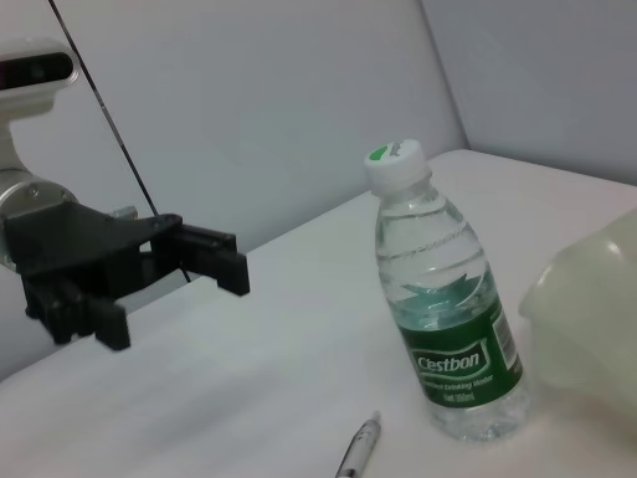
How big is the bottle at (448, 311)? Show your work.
Actual size ~ 18.1 cm
Endpoints: (386, 146), (496, 438)
Size in the image = sqrt((496 - 386)**2 + (438 - 146)**2) = 312 px
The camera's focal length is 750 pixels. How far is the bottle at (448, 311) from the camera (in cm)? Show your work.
Depth = focal length * actual size / size in the image = 750 * 18.1 / 312 = 43.5 cm
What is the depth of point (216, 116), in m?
0.84
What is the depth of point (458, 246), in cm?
40.4
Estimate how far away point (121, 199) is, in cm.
83.9
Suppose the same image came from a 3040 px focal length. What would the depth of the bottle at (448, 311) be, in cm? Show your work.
Depth = focal length * actual size / size in the image = 3040 * 18.1 / 312 = 176.4 cm
